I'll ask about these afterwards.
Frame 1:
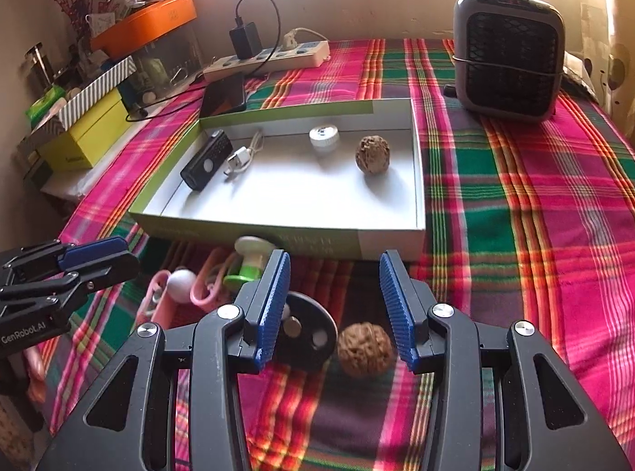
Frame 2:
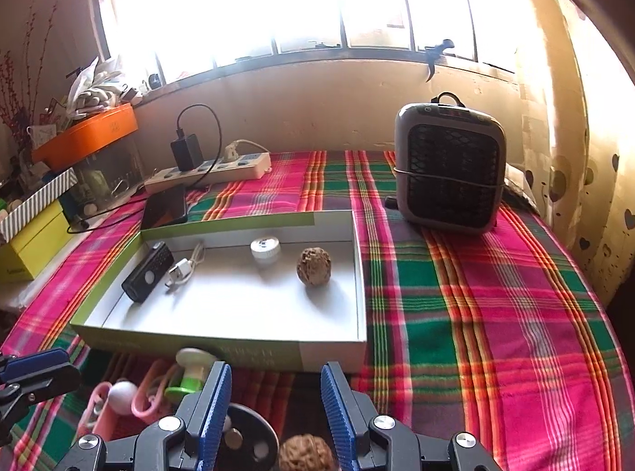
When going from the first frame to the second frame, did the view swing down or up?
up
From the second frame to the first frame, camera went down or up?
down
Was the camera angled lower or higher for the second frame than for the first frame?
higher
